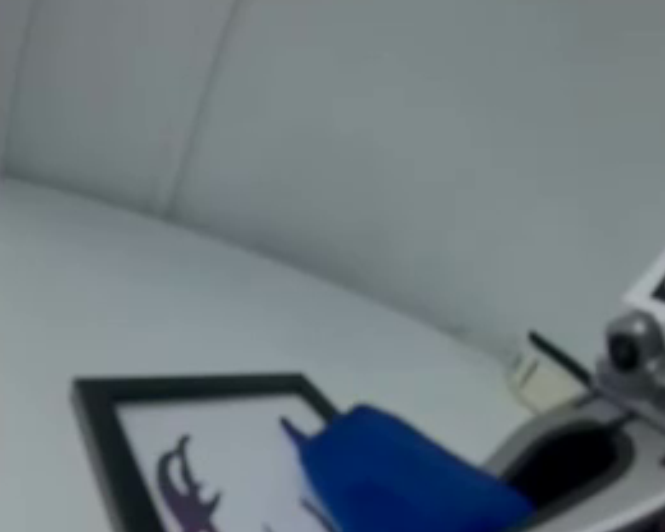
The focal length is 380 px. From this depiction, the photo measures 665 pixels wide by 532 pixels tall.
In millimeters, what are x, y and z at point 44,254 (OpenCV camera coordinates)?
(-243, -23, 279)

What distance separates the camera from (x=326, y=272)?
0.682 metres

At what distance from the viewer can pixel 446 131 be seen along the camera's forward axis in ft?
2.219

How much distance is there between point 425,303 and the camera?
75.0 centimetres

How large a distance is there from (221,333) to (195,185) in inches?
14.61

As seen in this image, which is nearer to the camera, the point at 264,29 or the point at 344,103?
the point at 264,29

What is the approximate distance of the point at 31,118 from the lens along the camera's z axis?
18.61 inches

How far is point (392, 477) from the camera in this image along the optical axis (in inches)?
5.53

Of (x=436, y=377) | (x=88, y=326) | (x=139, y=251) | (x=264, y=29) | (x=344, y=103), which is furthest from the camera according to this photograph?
(x=344, y=103)

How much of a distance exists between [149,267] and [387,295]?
465 mm

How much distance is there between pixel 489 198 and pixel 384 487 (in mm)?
677

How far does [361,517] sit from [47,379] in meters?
0.159

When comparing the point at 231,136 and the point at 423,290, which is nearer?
the point at 231,136

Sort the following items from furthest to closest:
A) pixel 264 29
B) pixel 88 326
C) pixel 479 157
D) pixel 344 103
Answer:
1. pixel 479 157
2. pixel 344 103
3. pixel 264 29
4. pixel 88 326

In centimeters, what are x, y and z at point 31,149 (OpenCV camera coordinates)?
(-43.3, -21.1, 48.3)

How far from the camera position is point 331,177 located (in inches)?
25.26

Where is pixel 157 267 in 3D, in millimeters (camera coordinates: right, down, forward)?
(-167, -4, 357)

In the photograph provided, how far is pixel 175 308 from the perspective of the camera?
29.0cm

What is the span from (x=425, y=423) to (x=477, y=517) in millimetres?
184

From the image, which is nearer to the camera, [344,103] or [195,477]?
[195,477]

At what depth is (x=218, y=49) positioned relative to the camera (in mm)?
546

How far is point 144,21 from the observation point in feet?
1.644

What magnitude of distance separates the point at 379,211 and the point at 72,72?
0.517 meters
